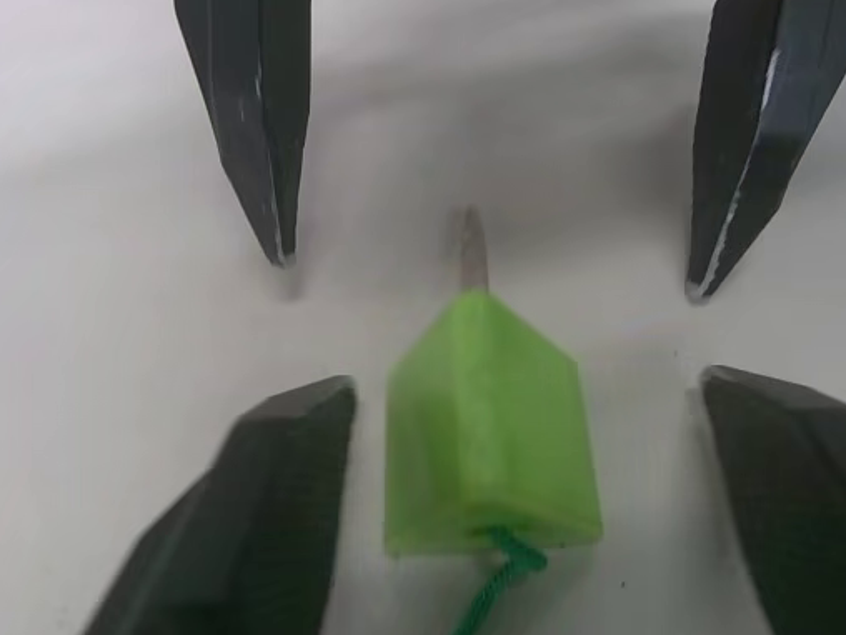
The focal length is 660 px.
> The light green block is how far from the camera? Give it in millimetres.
It's 77 millimetres away.
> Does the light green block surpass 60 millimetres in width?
Nope.
